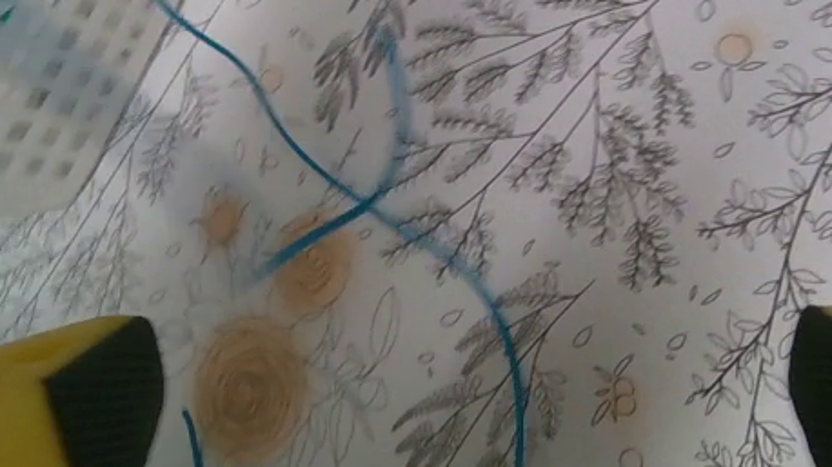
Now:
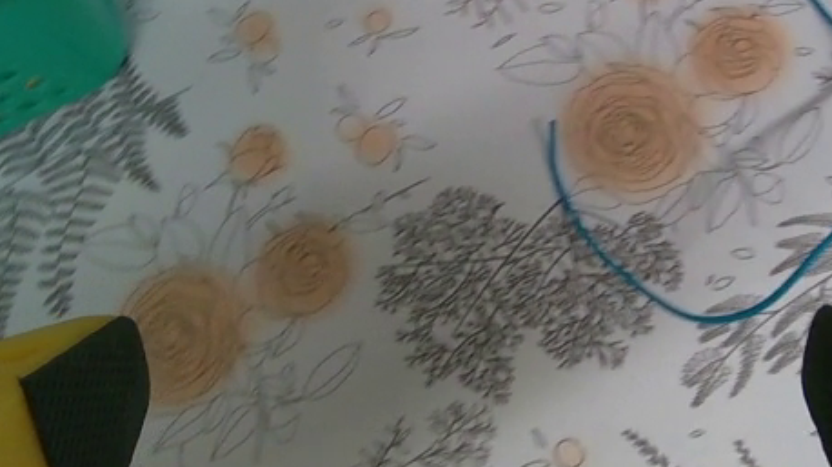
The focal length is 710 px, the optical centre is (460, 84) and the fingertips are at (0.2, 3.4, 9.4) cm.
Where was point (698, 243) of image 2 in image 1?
out of view
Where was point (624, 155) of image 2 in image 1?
[250, 419]
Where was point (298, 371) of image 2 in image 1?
out of view
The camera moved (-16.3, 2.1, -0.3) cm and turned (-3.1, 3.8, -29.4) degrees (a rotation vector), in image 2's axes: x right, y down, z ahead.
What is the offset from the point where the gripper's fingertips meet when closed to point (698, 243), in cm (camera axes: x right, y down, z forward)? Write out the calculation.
In image 1: out of view, so can't triangulate
Depth by eye ~ 19.9 cm
Right of the camera = (x - centre x) * depth / focal length = (698 - 460) * 19.9 / 710 = 6.7 cm
Down from the camera = (y - centre y) * depth / focal length = (243 - 84) * 19.9 / 710 = 4.5 cm
Offset = (right, down, depth) - fingertips = (6.7, 4.5, 19.9) - (0.2, 3.4, 9.4) = (6.5, 1.1, 10.5) cm
Would the fingertips close on that exact spot? no
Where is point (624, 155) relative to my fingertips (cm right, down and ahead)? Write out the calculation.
In image 1: (250, 419)
Lens distortion: small
With the camera's turn undone = (250, 419) rotated by (3.1, -3.8, 29.4) degrees = (73, 226)
Shift in x = 73 - 624 = -551 px
Pixels from centre = 73 - 460 = -387 px
Depth = (focal length * move right - pixels from centre * move ahead) / shift = (710 * (-16.3) - (-387) * (-0.3)) / (-551) = (-11573 - 116.1) / (-551) = -11689.1 / (-551) = 21.2 cm
Right of the camera = (x - centre x) * depth / focal length = (624 - 460) * 21.2 / 710 = 4.9 cm
Down from the camera = (y - centre y) * depth / focal length = (155 - 84) * 21.2 / 710 = 2.1 cm
Offset = (right, down, depth) - fingertips = (4.9, 2.1, 21.2) - (0.2, 3.4, 9.4) = (4.7, -1.3, 11.8) cm
Would the fingertips close on that exact spot? no
